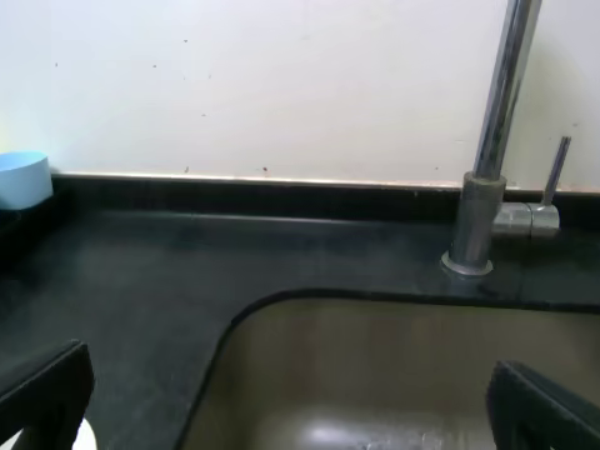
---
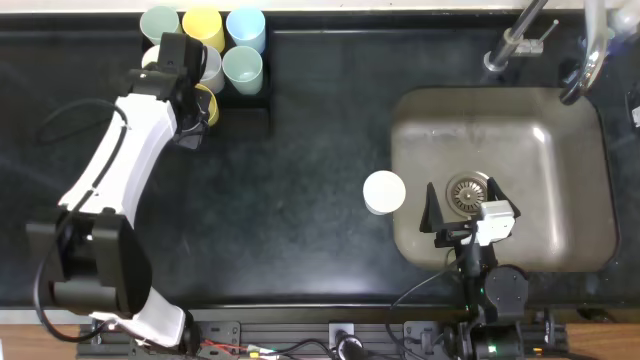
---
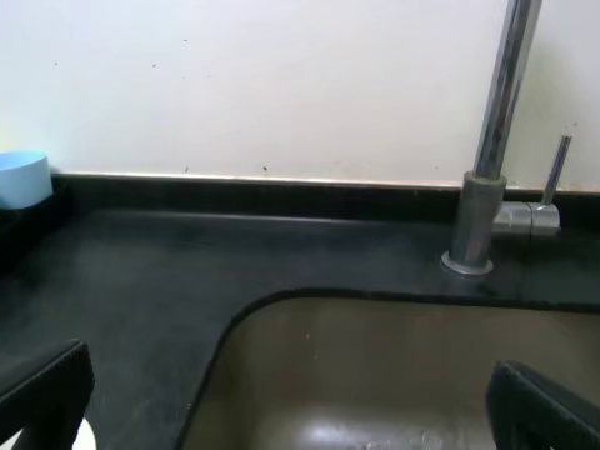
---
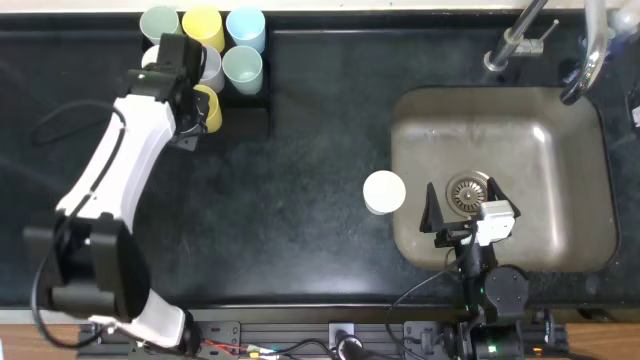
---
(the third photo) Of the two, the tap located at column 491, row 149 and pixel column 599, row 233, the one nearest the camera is the tap located at column 491, row 149.
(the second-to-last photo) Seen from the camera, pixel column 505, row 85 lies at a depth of 33.8 cm.
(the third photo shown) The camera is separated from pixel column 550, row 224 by 38.1 cm.
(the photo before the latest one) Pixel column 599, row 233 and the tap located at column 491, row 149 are 22.0 cm apart.
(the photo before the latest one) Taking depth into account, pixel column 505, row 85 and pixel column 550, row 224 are 13.6 cm apart.
